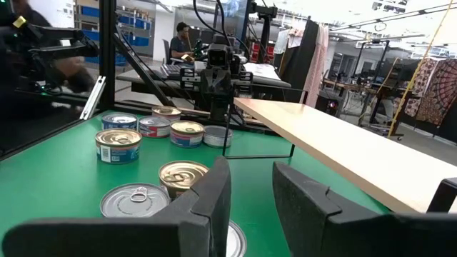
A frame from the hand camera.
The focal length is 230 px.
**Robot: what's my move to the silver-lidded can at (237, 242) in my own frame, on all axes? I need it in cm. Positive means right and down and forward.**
[-0.3, 15.7, 10.7]

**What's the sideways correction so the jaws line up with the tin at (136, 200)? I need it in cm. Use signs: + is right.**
-13.8

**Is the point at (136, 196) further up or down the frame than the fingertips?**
down

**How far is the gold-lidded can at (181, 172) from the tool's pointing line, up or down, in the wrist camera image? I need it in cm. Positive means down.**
13.9

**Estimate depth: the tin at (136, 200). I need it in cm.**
30.9

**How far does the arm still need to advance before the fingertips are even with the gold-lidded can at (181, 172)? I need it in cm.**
23.1

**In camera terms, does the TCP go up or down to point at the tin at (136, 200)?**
down

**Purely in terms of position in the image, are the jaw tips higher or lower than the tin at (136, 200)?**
higher

